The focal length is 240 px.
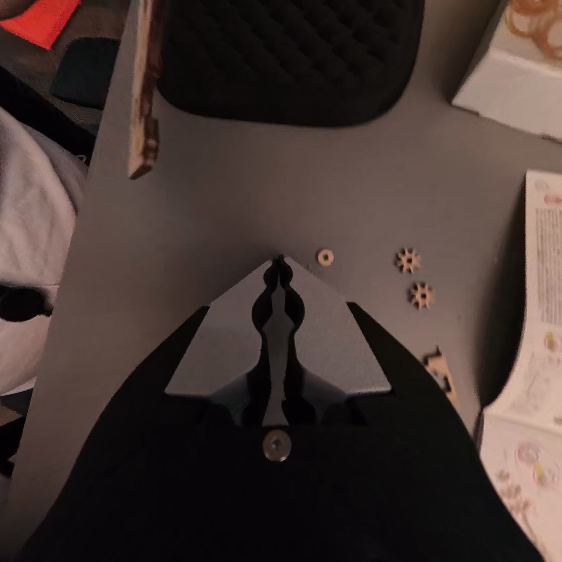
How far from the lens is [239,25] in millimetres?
154

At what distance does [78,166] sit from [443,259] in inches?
15.71

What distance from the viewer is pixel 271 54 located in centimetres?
15.0

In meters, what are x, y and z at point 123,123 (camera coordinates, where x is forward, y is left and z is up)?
(0.177, 0.118, 0.119)

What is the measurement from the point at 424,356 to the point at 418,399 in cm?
9.3

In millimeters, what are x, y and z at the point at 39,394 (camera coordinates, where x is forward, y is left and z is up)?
(162, 166, -78)

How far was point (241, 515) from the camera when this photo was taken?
41 millimetres

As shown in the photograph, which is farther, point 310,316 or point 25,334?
point 25,334

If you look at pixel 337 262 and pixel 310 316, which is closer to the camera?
pixel 310 316

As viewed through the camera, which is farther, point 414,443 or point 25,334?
point 25,334

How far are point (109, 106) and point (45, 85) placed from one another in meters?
1.513

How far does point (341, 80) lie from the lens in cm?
14.4

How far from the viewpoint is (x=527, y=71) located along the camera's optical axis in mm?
121

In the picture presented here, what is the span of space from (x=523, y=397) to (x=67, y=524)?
184mm

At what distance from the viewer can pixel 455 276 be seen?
0.470 ft

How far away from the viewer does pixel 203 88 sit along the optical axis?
0.510 feet

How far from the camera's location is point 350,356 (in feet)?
0.244
